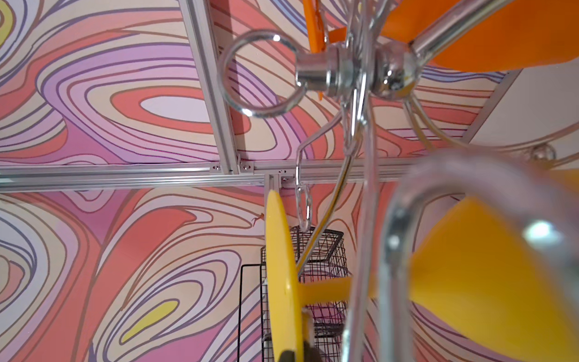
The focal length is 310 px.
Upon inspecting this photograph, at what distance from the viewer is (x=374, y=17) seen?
0.338ft

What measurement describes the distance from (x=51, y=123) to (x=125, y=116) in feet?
0.44

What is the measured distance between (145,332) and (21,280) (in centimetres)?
24.9

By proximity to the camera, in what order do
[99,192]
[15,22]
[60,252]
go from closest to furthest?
[15,22]
[60,252]
[99,192]

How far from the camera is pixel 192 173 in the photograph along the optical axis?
0.65 metres

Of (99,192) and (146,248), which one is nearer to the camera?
(146,248)

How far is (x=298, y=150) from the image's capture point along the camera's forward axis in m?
0.61

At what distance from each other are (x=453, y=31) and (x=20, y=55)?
0.58 m

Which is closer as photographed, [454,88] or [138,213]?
[454,88]

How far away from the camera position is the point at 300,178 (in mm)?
649

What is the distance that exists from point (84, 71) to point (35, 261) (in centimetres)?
34.2

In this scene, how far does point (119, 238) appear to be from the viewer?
0.60m

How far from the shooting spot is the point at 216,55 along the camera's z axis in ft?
1.40

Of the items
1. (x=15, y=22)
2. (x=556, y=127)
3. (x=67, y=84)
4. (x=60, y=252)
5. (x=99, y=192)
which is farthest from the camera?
(x=99, y=192)

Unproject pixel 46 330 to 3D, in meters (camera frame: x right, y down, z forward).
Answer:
(-0.398, 0.231, 0.513)

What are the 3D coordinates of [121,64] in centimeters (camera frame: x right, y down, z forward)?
(-25.1, -16.3, 47.6)

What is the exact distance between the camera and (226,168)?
0.63 meters

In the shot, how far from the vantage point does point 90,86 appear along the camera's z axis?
0.51m

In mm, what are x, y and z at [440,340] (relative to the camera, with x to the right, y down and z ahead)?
(255, 253, 512)

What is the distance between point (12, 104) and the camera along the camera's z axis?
52.7 centimetres

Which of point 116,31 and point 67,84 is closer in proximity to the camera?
point 116,31

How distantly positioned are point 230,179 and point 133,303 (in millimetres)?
272

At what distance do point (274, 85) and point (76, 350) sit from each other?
510 mm
